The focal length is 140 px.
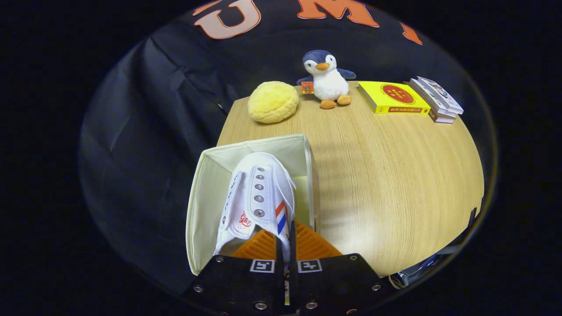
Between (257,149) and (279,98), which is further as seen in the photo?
(279,98)

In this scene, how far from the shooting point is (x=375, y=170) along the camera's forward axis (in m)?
0.303

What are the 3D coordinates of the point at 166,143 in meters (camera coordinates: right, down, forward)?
(-0.666, -0.131, 0.595)

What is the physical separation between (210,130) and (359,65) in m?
0.970

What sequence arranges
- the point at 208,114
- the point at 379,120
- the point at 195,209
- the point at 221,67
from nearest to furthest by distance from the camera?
the point at 195,209 → the point at 379,120 → the point at 221,67 → the point at 208,114

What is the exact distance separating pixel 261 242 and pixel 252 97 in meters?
0.436

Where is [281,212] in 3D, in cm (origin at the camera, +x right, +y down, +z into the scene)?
(-0.4, 5.3, 13.1)

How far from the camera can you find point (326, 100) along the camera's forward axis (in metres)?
0.414

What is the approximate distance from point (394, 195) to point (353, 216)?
0.119m

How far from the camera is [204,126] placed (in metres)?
0.795

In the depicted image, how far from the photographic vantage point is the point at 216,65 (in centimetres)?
52.8

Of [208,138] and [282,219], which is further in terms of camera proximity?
[208,138]

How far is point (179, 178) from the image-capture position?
0.682 meters

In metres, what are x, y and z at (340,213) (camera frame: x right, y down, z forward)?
(0.120, 0.126, 0.282)

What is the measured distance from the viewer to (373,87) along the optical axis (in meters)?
0.388

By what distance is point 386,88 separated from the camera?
37.1cm

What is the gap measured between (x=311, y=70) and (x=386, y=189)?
16.68 inches

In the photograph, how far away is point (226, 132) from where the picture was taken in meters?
0.511

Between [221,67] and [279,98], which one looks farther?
[221,67]

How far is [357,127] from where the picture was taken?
37.2 cm

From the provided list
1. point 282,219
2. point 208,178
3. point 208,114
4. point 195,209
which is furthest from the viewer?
point 208,114

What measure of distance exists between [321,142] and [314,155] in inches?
1.92

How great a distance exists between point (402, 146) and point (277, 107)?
385mm
